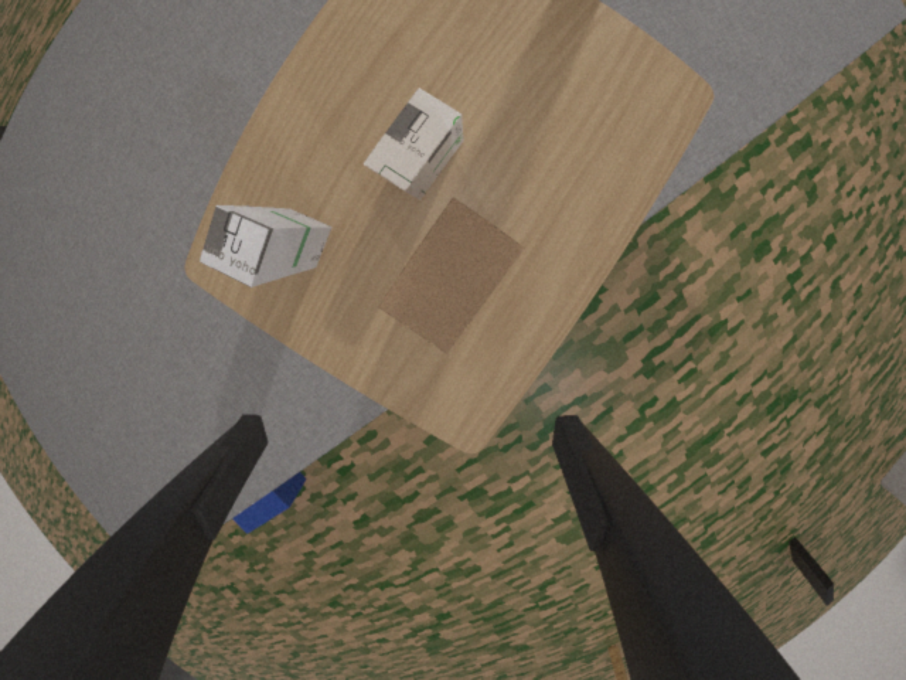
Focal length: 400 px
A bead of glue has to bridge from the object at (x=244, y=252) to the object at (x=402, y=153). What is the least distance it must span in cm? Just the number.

7.2

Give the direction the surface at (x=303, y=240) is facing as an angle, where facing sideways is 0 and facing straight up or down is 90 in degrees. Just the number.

0

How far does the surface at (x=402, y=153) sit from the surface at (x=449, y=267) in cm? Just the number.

11.2

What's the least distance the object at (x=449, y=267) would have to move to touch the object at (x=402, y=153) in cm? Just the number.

3.6

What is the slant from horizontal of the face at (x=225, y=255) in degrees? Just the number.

0

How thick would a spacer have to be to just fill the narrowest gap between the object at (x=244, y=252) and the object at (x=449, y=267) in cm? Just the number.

9.5

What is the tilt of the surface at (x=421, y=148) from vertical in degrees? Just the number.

90

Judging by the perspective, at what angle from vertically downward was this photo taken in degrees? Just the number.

16

